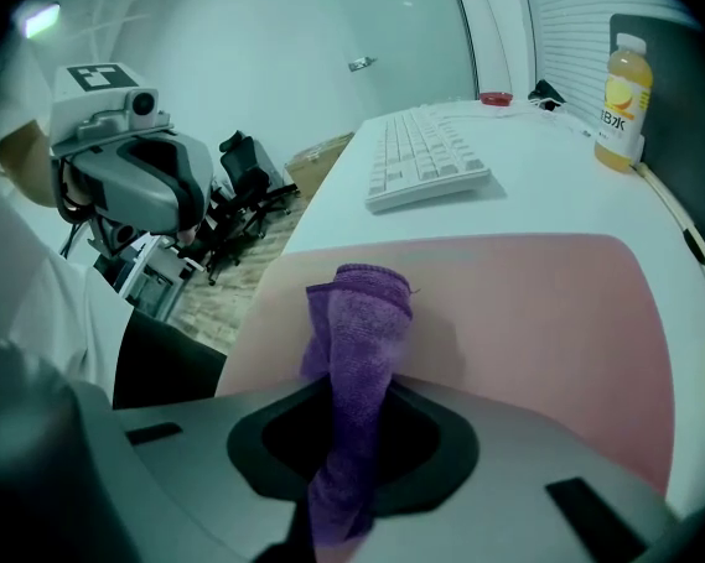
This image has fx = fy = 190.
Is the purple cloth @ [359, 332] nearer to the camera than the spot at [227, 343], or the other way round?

The purple cloth @ [359, 332], I think.

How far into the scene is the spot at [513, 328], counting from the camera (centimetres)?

About 9.5 centimetres from the camera.

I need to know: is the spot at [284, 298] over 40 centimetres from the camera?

No

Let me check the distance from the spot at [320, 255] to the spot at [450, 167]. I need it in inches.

Estimated: 6.4 inches.

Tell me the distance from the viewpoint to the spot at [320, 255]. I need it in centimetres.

Depth: 20.3 centimetres.

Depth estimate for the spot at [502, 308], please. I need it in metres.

The spot at [502, 308] sits about 0.105 metres away.

